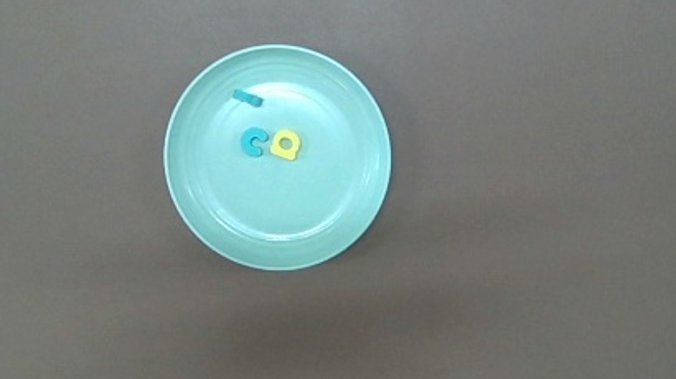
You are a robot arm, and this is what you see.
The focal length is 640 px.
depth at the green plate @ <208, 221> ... 0.58 m
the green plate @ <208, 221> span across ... 0.20 m
